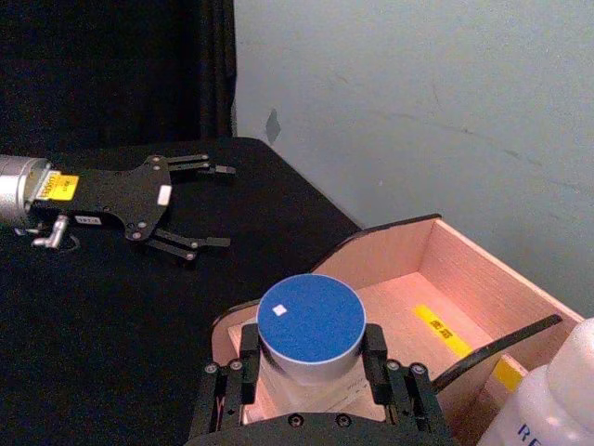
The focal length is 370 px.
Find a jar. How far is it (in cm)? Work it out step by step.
Position in the image: (308, 321)
Edge pixels: (281, 281), (348, 371)
Size in the image = √((348 - 281)² + (371 - 281)²) = 112 px
True size ≈ 4.7 cm
Depth = focal length · true size / size in the image = 370 · 4.7 / 112 = 15.5 cm
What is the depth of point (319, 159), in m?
0.611
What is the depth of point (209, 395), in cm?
12.4
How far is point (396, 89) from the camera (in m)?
0.423
